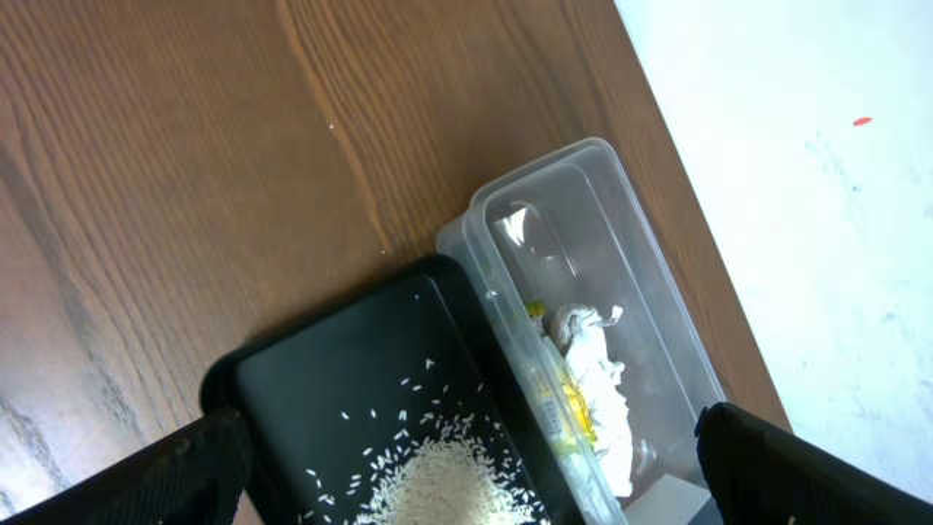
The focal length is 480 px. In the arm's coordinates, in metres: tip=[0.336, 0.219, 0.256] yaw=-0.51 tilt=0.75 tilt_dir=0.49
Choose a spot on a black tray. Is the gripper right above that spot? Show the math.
Black tray: at (328, 369)
Where the gripper would land: (295, 363)
Gap right in the image ≈ 0.022 m
Gap up in the image ≈ -0.005 m
Image right, in the arm's axes = (cos(yaw), sin(yaw)) = (cos(-0.51), sin(-0.51)) = (0.873, -0.488)
Image up, in the arm's axes = (-sin(yaw), cos(yaw)) = (0.488, 0.873)
Move = gap right × image right + gap up × image up = 0.022 × (0.873, -0.488) + (-0.005) × (0.488, 0.873) = (0.017, -0.015) m
Goal = tip + move = (0.336, 0.219) + (0.017, -0.015) = (0.353, 0.204) m
Distance to move = √(0.017² + (-0.015)²) = 0.023 m
Lined up (within 0.02 m)? 0.023 ≥ 0.02, so no
